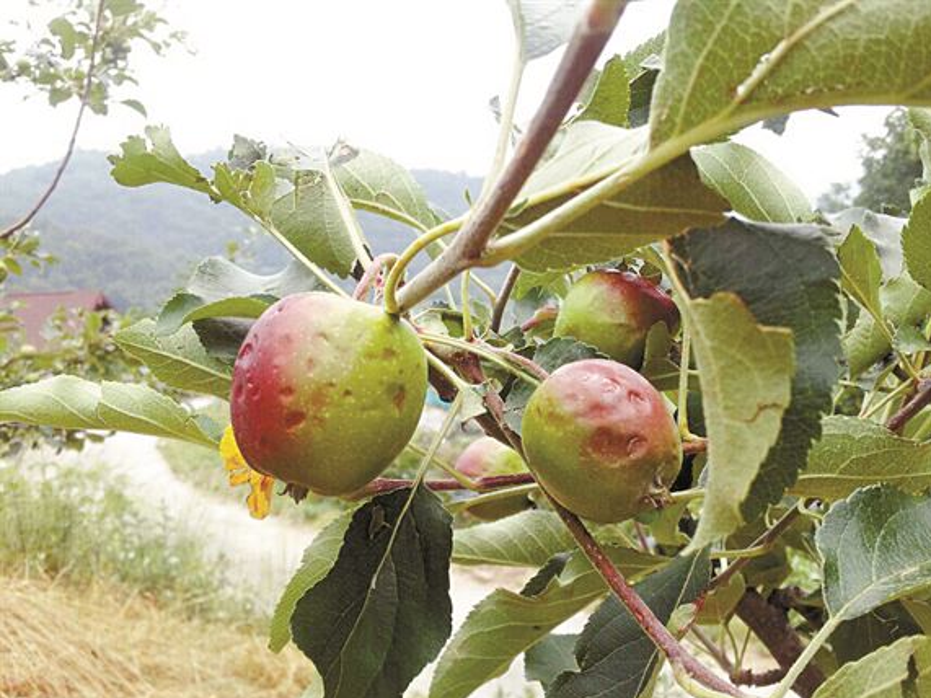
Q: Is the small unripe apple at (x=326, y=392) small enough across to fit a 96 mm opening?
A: Yes
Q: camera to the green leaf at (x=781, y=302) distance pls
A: I'd estimate 328 mm.
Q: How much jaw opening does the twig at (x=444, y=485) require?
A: 4 mm wide.
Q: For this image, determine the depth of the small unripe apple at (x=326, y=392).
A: Depth: 354 mm.
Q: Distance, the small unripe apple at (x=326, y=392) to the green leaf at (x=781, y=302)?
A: approx 111 mm
